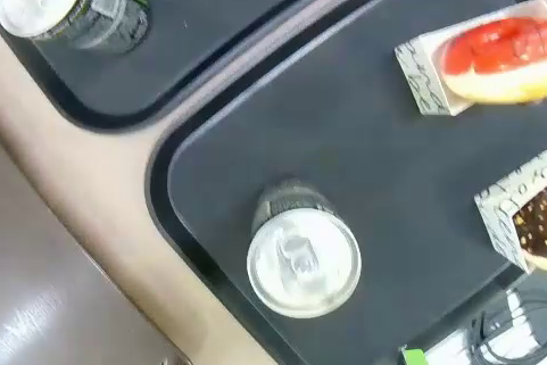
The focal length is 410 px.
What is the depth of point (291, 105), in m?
0.274
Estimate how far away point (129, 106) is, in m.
0.272
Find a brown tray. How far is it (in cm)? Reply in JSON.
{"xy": [16, 323], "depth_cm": 32.7}
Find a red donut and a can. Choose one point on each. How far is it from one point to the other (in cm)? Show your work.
Red donut: pixel (511, 60), depth ≈ 18.3 cm
Can: pixel (304, 255), depth ≈ 18.3 cm
Difference in the image plane ≈ 15.8 cm
Depth difference = 18.3 - 18.3 = 0.0 cm
Straight-line distance = sqrt(difference in the image plane^2 + depth difference^2) = sqrt(15.8^2 + 0.0^2) = 15.8 cm
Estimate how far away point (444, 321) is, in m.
0.327
